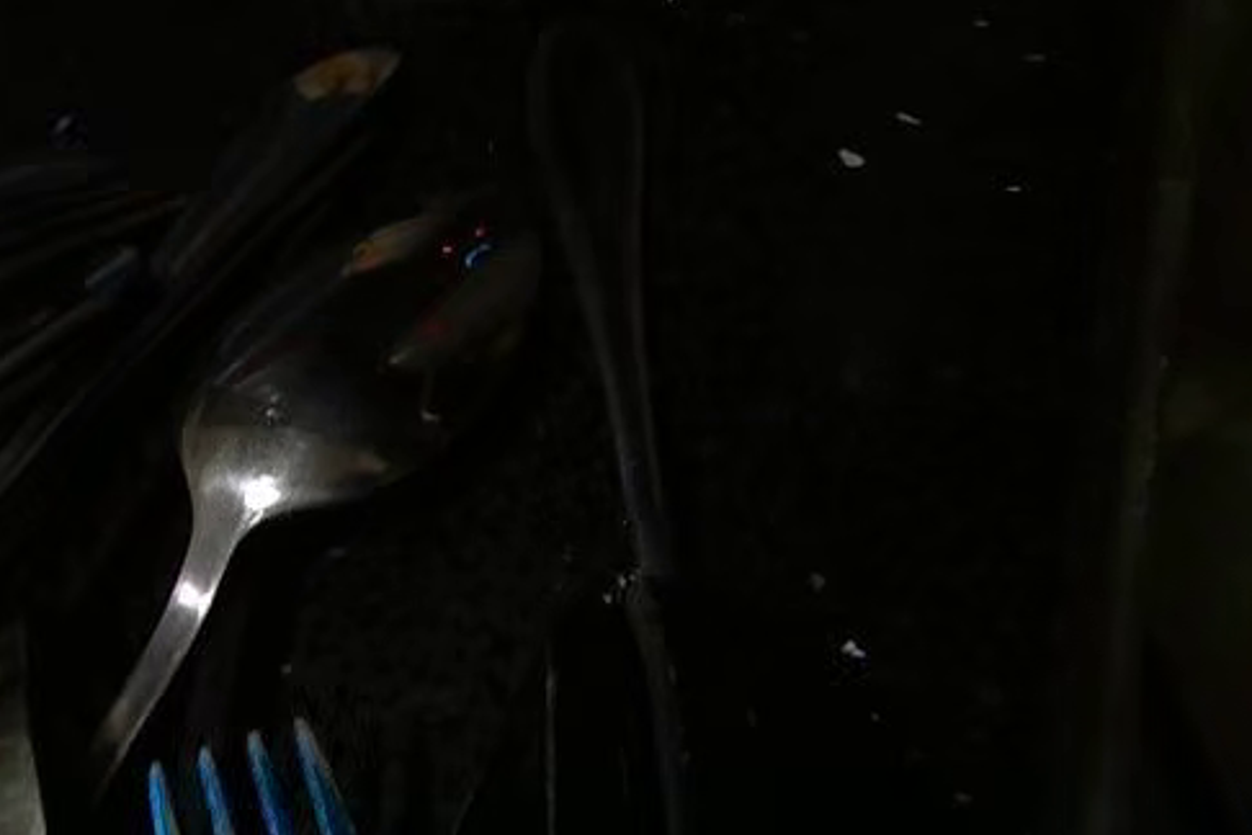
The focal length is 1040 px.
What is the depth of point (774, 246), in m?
0.13
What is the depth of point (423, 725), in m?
0.11
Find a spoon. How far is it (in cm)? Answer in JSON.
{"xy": [354, 369], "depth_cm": 12.4}
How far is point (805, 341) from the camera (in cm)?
12.3
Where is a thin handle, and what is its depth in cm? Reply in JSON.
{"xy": [222, 519], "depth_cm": 11.7}
